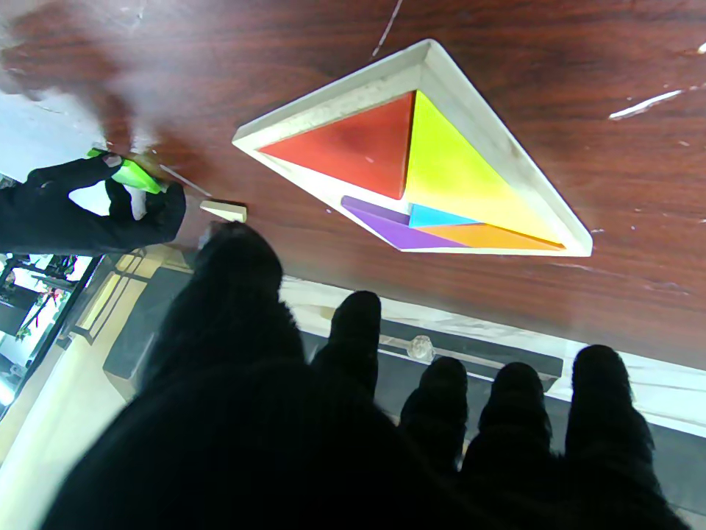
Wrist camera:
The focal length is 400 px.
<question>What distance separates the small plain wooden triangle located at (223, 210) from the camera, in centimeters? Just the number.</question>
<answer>39.2</answer>
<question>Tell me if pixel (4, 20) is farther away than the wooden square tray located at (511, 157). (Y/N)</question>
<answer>Y</answer>
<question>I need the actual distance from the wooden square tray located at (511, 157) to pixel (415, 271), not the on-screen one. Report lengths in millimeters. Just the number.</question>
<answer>233</answer>
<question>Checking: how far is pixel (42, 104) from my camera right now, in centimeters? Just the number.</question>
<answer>32.0</answer>
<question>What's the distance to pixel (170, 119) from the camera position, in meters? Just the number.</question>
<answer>0.265</answer>
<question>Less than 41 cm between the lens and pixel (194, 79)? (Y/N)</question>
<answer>Y</answer>
